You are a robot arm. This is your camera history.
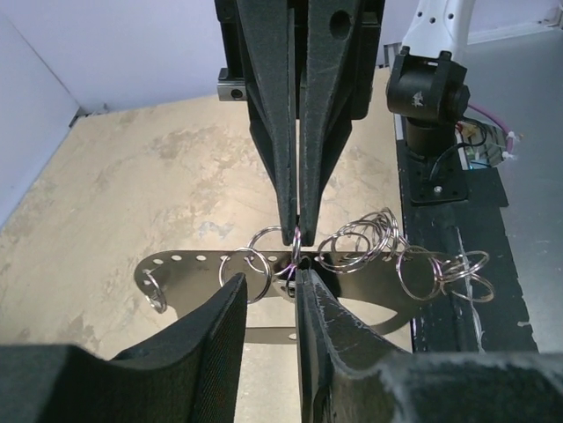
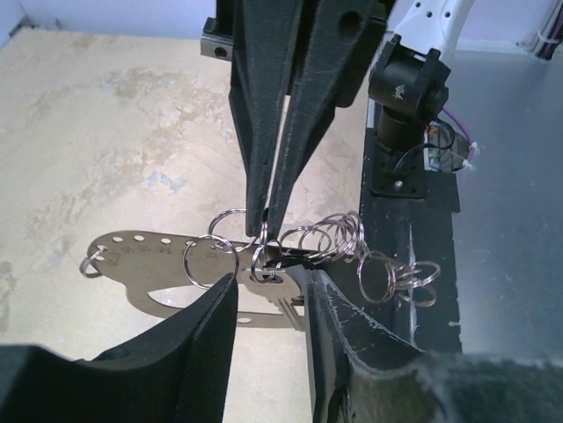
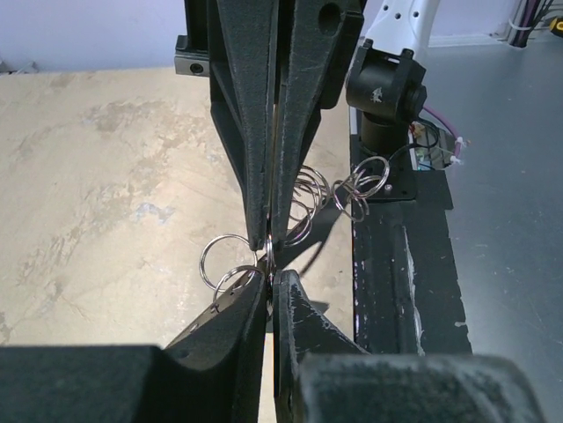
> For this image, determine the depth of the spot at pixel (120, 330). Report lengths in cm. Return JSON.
{"answer_cm": 42.0}
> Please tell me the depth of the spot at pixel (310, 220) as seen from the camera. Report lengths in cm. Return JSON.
{"answer_cm": 47.6}
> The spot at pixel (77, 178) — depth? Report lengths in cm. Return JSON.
{"answer_cm": 57.7}
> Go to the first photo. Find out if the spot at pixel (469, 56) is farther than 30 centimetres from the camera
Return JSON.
{"answer": true}
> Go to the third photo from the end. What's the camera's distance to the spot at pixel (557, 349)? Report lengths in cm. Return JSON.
{"answer_cm": 33.5}
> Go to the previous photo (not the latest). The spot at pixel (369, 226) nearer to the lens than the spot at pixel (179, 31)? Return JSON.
{"answer": true}
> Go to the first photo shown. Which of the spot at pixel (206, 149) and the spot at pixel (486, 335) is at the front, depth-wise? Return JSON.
{"answer": "spot at pixel (486, 335)"}
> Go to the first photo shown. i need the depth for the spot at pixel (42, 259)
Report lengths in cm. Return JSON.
{"answer_cm": 62.1}
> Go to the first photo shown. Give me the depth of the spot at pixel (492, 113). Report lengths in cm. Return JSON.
{"answer_cm": 53.6}
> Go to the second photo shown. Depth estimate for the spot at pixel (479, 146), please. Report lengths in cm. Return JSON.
{"answer_cm": 52.8}
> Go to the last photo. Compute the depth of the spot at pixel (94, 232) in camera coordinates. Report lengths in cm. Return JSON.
{"answer_cm": 51.0}
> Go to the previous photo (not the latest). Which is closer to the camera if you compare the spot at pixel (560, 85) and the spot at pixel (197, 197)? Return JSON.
{"answer": "spot at pixel (197, 197)"}
